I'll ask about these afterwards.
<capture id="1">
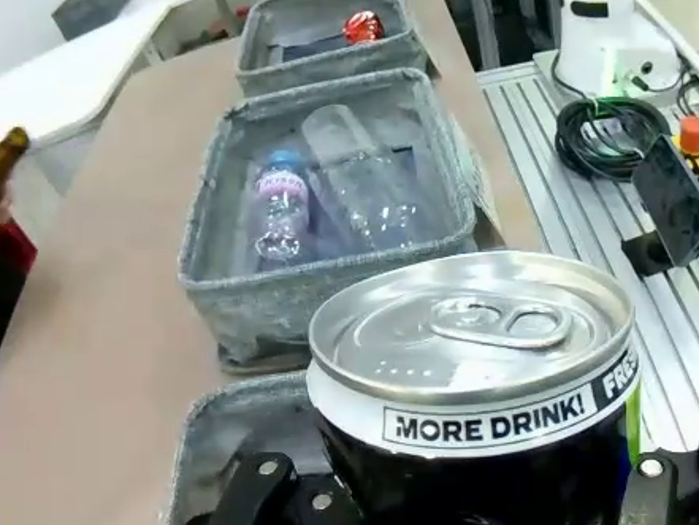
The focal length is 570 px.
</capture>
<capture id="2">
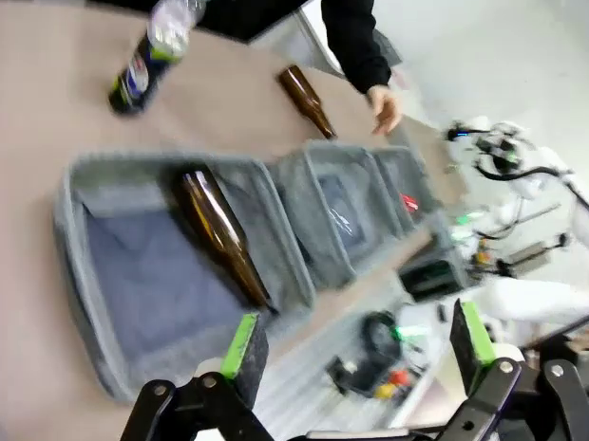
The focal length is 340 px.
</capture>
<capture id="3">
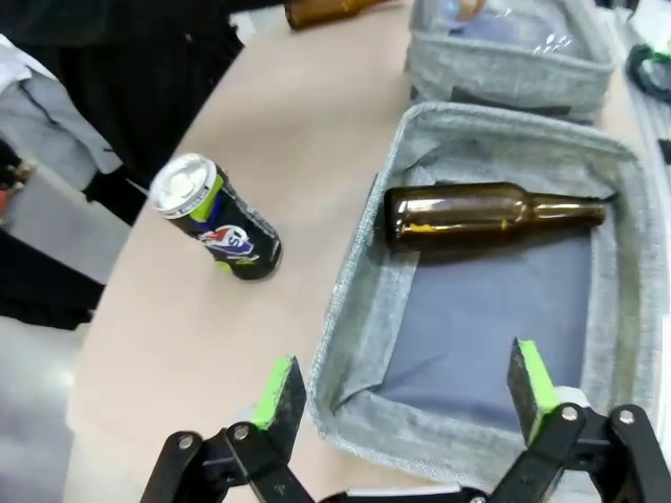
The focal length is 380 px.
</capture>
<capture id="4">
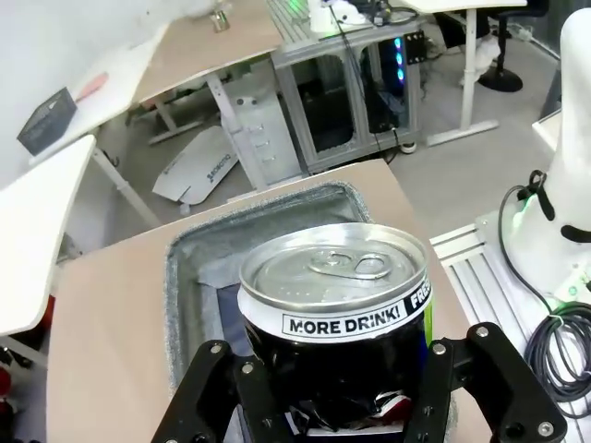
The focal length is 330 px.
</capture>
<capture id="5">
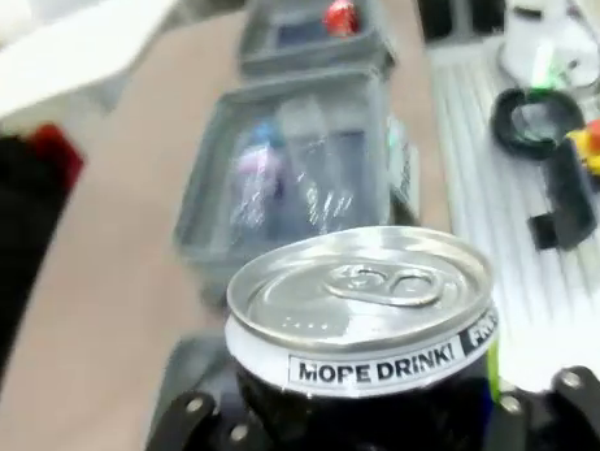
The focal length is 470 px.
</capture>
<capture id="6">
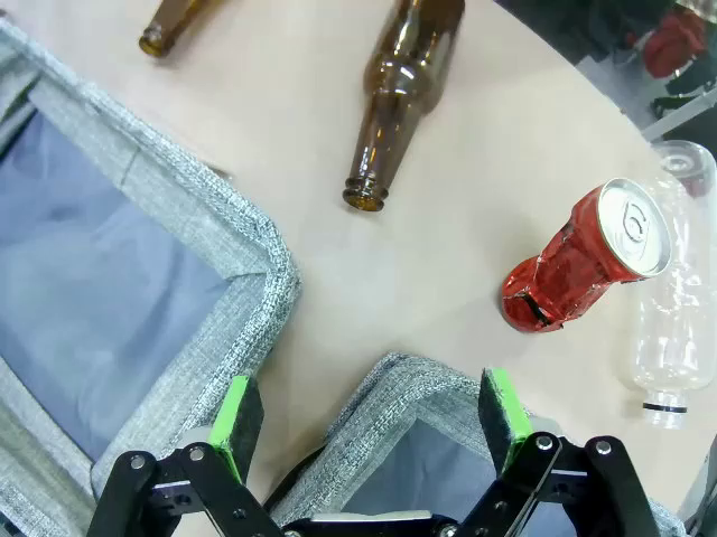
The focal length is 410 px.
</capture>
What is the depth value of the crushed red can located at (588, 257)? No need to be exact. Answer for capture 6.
7 inches.
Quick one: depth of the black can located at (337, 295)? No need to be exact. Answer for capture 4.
4 inches from the camera.
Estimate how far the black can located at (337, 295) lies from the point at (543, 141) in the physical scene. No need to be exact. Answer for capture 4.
Around 28 inches.
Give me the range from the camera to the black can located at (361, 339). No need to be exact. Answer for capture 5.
I'd say 3 inches.
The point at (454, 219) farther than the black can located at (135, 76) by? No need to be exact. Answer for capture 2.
Depth difference is 69 inches.
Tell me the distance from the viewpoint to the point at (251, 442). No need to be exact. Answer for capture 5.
The camera is 4 inches from the point at (251, 442).
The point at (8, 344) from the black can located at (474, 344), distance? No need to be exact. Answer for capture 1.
approx 25 inches
